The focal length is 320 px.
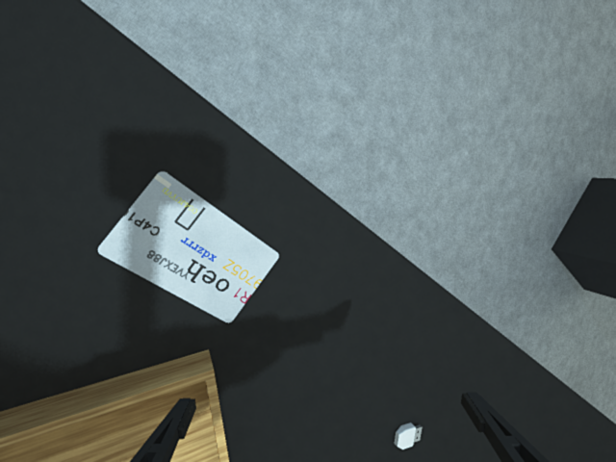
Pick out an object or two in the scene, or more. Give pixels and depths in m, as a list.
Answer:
- plug [407,435]: 0.283 m
- card [189,248]: 0.183 m

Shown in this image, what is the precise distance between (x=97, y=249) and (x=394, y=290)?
202mm

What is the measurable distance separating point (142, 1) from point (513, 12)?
151.7 cm

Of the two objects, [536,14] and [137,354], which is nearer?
[137,354]

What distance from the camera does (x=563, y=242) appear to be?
1852mm

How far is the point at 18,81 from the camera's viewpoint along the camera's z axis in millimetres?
141

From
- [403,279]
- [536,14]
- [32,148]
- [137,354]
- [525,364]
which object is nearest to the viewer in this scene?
[32,148]

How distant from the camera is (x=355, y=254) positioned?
23.3 cm

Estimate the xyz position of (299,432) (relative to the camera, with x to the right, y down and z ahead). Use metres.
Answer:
(-0.006, 0.153, 0.242)

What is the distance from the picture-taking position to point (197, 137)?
0.573ft

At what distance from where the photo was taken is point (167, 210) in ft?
0.57

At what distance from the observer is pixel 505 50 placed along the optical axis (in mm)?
1447

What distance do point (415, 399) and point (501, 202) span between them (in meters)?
1.64

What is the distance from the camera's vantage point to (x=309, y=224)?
0.21 m

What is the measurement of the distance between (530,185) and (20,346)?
2.06 m

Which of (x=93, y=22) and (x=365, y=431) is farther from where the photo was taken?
(x=365, y=431)

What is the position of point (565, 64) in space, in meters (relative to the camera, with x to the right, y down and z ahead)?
(1.318, -0.855, 1.633)

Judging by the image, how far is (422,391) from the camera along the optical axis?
29.1 cm
